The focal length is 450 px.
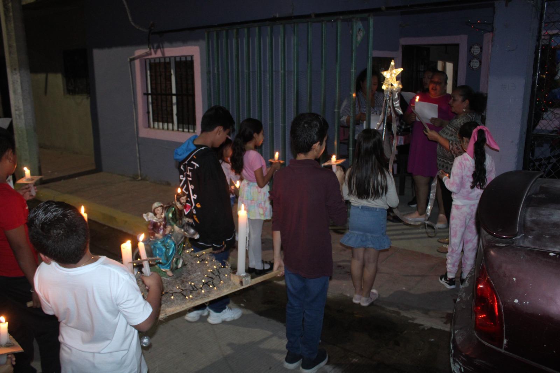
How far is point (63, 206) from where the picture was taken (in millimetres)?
2119

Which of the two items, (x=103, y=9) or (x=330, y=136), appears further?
(x=103, y=9)

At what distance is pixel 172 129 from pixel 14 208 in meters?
6.59

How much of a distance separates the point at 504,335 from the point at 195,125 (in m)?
7.30

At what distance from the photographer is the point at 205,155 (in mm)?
3531

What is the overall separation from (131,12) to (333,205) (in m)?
8.01

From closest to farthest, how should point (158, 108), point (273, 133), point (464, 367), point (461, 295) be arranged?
point (464, 367)
point (461, 295)
point (273, 133)
point (158, 108)

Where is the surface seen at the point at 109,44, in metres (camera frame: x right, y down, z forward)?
(-3.75, -3.13, 9.95)

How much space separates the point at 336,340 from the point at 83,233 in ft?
8.01

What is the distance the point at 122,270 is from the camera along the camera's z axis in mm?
2156

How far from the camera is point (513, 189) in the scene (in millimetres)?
3000

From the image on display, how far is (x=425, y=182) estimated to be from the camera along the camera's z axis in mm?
6574

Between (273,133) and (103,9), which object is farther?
(103,9)

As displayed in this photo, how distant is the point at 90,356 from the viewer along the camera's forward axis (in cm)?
218

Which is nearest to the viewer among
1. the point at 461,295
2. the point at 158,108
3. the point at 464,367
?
the point at 464,367

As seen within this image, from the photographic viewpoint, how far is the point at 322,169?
307 cm

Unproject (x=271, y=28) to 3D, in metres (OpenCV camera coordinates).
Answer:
(-0.13, -2.38, 6.80)

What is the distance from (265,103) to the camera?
7.43 metres

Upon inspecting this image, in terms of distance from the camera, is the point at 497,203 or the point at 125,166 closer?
the point at 497,203

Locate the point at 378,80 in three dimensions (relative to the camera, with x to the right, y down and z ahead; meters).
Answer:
(1.68, -1.81, 7.71)

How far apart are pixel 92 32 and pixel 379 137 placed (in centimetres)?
878

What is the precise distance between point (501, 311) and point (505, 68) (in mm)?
3592

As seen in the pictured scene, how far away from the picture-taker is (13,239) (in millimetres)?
2770
